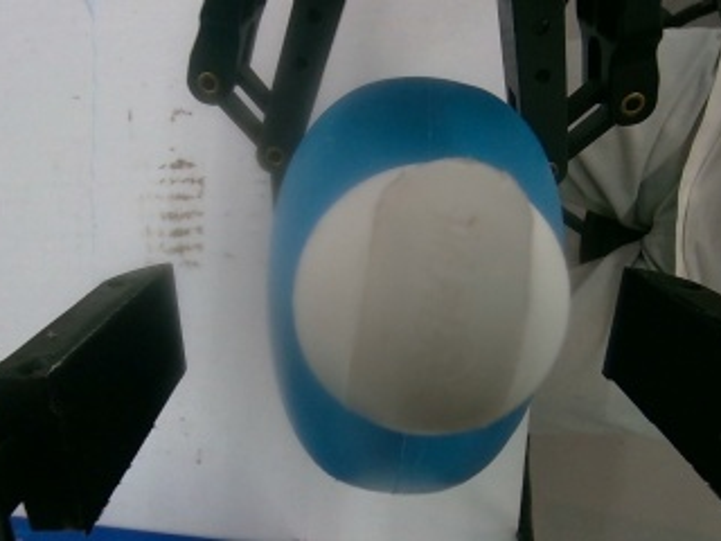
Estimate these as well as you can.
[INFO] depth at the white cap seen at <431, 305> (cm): 4.7
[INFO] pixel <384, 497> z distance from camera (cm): 33.1
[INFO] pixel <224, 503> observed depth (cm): 33.7
